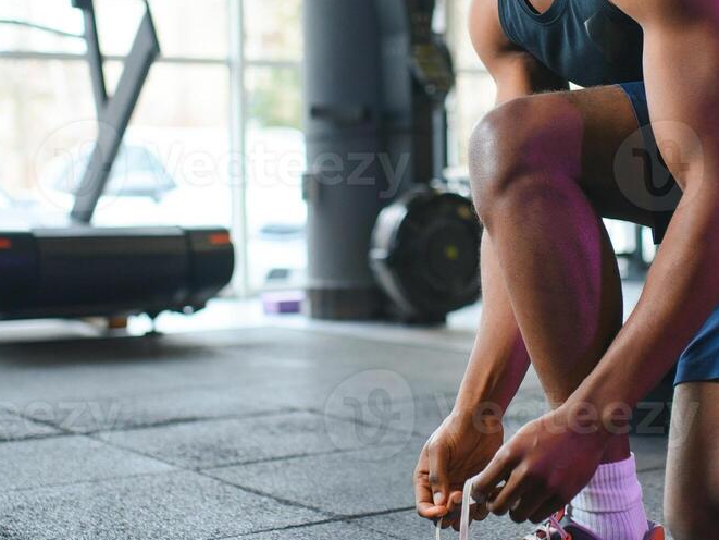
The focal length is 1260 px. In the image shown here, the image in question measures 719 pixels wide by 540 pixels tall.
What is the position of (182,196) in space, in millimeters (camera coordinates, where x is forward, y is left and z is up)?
(7409, 1030, 432)

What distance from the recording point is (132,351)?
4.55m

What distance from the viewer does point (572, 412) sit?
1.13m

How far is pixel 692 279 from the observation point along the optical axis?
46.0 inches

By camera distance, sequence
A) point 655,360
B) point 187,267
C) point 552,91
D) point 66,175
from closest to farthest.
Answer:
point 655,360, point 552,91, point 187,267, point 66,175

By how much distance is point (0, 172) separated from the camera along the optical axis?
22.2ft

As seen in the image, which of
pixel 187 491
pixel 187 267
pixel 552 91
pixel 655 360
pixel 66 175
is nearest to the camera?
pixel 655 360

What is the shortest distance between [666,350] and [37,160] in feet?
20.0

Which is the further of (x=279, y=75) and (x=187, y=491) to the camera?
(x=279, y=75)

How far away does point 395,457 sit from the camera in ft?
7.98

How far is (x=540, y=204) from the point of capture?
1.31 metres

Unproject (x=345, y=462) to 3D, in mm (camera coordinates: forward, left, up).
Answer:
(2402, 25, -361)

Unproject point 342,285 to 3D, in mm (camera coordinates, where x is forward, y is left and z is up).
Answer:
(5476, 73, -66)

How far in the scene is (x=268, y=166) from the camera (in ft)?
24.1

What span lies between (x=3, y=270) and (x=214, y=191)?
9.31ft

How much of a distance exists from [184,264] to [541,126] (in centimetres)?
363

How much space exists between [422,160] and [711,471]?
3.79 meters

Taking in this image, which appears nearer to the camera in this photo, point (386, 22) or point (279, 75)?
point (386, 22)

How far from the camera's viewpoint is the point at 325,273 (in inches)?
217

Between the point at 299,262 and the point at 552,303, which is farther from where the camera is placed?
the point at 299,262

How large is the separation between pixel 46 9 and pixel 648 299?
6.19 m

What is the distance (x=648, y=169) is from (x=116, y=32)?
5931 millimetres

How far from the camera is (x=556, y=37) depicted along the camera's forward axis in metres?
1.50
